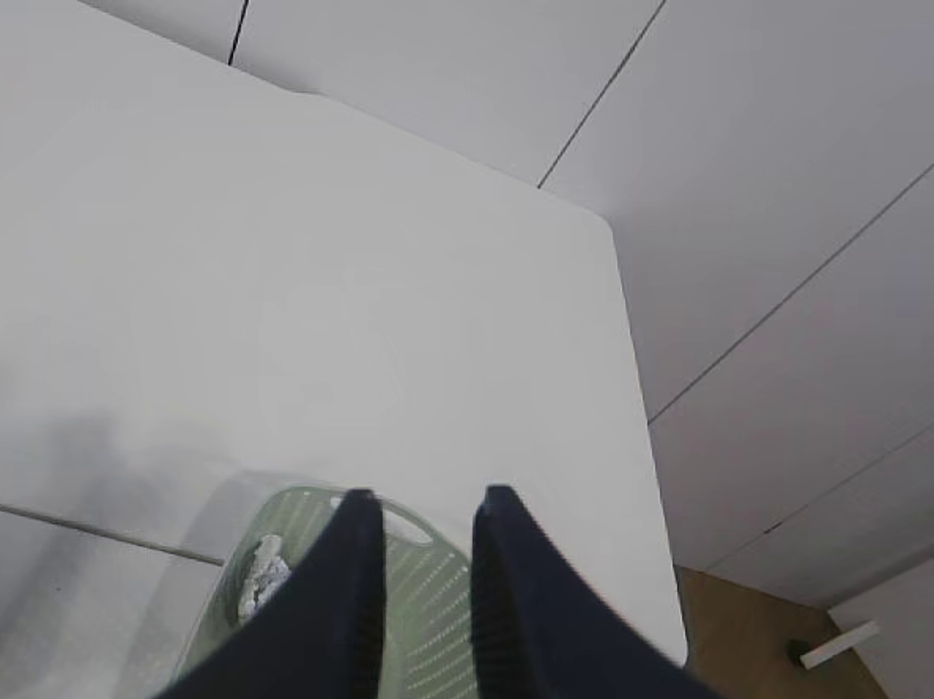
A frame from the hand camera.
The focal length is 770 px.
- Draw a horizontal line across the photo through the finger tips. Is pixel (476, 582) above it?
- no
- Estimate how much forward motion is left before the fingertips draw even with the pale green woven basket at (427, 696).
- 9.5in
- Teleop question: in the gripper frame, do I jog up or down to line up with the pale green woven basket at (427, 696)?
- down
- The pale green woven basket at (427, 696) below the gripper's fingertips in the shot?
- yes
